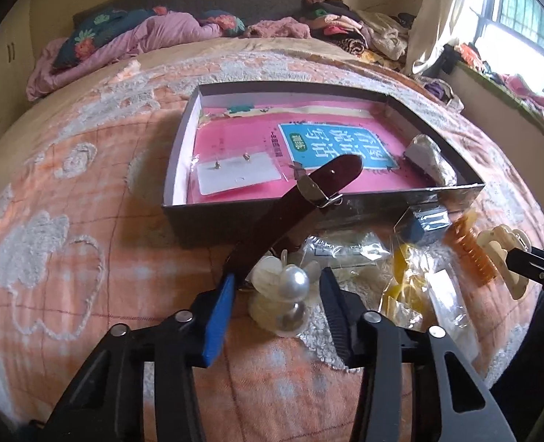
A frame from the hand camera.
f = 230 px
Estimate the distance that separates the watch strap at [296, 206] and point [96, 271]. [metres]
0.145 metres

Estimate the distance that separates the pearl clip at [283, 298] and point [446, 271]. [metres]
0.151 metres

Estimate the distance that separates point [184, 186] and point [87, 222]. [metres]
0.098 metres

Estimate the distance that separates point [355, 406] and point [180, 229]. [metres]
0.149 metres

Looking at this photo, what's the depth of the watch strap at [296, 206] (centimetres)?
9.5 centimetres

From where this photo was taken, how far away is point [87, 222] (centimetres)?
14.6 centimetres

